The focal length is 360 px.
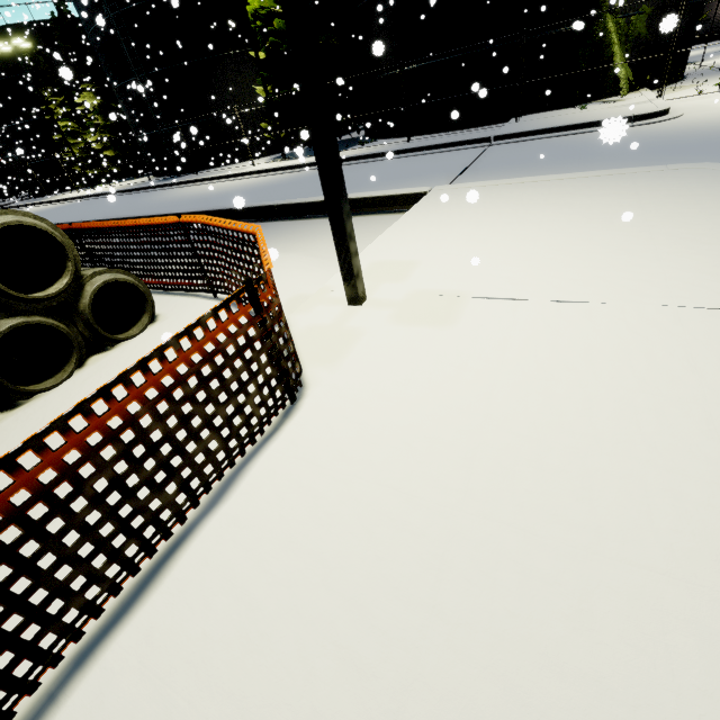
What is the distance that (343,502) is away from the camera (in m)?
2.18

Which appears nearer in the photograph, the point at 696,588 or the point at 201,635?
the point at 696,588

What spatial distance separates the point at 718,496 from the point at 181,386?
289cm

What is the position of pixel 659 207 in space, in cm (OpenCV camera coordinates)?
(418, -213, 502)

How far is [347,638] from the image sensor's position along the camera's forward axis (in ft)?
5.33

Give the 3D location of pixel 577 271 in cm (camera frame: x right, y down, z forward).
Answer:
(238, -97, 394)

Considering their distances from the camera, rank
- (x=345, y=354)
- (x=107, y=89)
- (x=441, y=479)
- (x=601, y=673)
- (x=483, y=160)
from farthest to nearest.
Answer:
(x=107, y=89) > (x=483, y=160) > (x=345, y=354) > (x=441, y=479) > (x=601, y=673)

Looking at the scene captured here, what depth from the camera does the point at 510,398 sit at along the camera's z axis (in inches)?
103

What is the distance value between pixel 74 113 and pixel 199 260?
4111 centimetres

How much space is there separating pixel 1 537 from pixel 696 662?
4.08 m

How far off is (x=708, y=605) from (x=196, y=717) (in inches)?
85.3

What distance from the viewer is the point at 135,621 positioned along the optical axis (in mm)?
1844

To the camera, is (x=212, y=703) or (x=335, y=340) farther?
(x=335, y=340)

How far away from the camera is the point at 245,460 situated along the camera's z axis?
2.59 meters

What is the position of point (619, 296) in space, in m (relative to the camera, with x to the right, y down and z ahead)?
(2.46, -0.60, 3.42)

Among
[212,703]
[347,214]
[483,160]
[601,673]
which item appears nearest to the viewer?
[601,673]

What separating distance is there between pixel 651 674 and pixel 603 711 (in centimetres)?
24

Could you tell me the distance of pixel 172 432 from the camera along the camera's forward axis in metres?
2.04

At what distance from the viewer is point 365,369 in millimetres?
3221

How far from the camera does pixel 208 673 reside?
162cm

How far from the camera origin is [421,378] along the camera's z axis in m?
2.98

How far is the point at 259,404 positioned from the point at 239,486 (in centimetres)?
57

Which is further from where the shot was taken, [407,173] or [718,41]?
[718,41]
